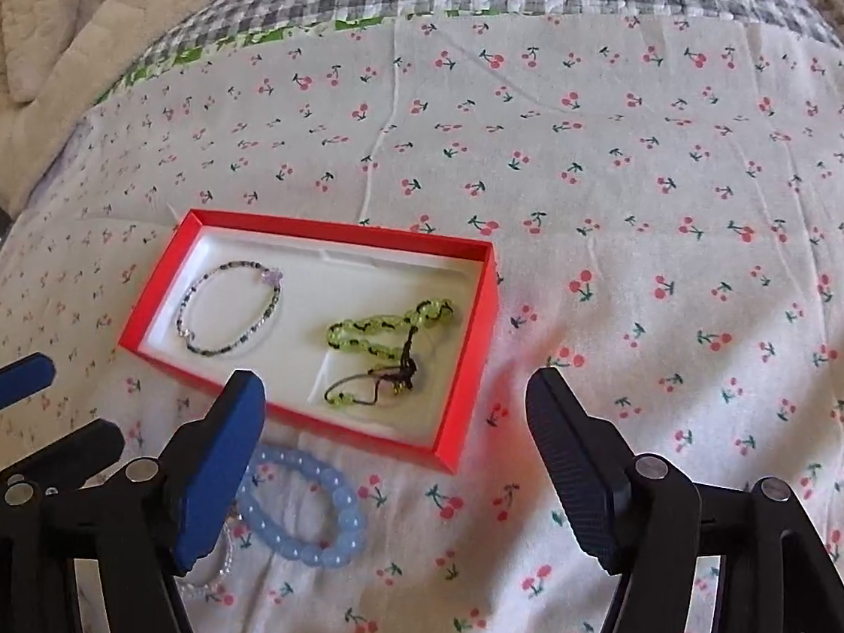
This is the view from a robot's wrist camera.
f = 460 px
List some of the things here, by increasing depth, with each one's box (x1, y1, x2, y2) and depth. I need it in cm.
red box: [119, 210, 498, 473], 16.1 cm
thin beaded bracelet: [176, 516, 234, 601], 18.3 cm
blue bead bracelet: [237, 445, 365, 568], 18.6 cm

